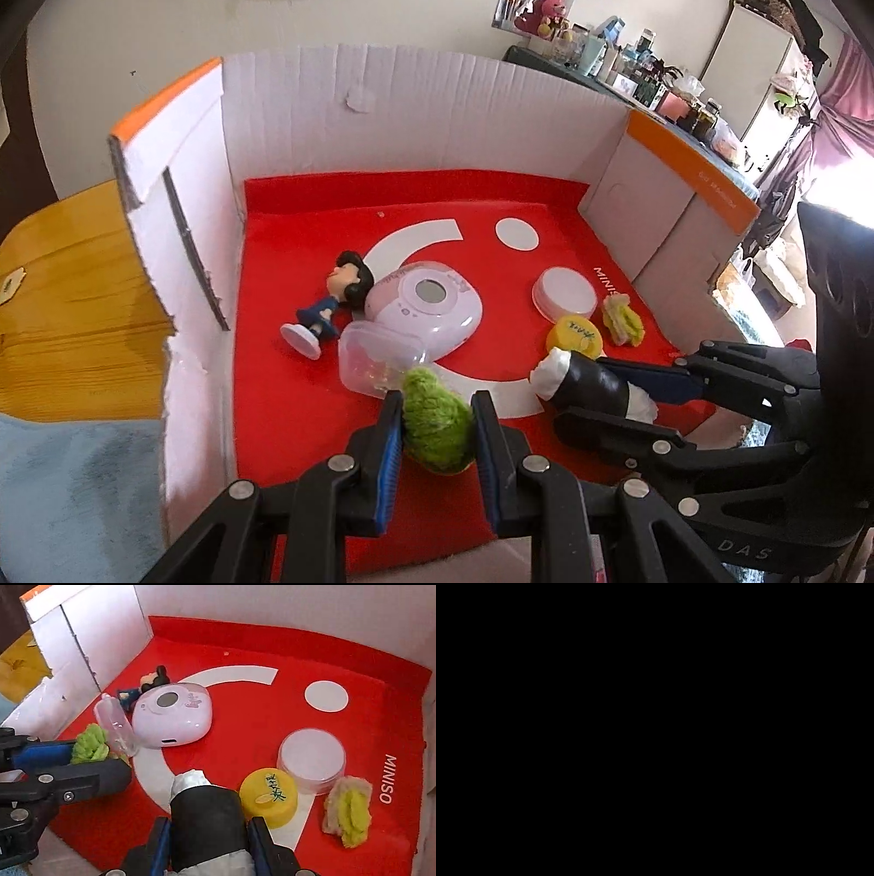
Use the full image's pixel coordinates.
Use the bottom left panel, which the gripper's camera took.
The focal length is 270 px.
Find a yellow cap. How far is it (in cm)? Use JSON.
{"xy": [269, 797], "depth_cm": 12.6}
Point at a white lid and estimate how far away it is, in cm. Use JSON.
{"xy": [312, 755], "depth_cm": 13.8}
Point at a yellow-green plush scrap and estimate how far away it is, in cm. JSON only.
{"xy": [348, 812], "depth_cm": 11.1}
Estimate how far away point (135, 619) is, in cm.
23.3
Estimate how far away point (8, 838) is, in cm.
7.1
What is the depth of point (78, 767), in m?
0.117
